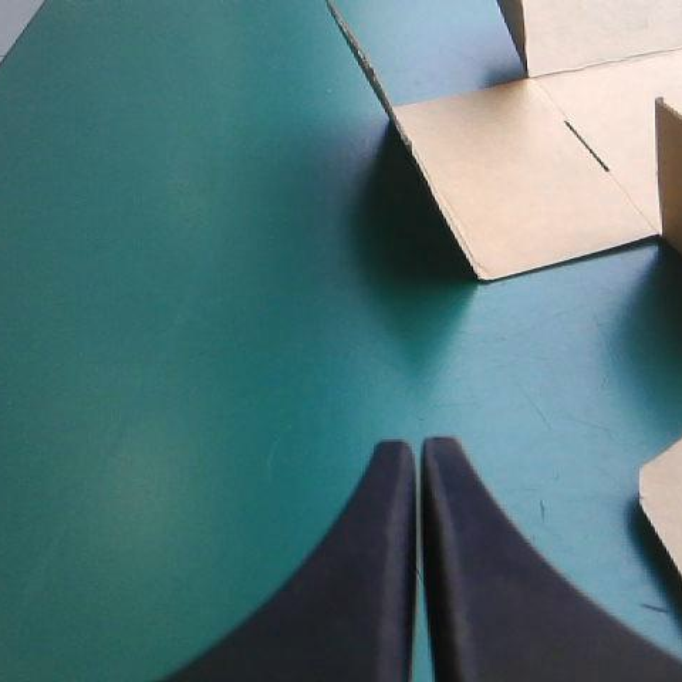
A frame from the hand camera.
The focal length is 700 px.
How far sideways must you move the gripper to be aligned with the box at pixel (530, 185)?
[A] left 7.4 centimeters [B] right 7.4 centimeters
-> B
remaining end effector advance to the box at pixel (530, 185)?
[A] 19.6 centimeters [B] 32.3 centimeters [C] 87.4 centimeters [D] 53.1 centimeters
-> B
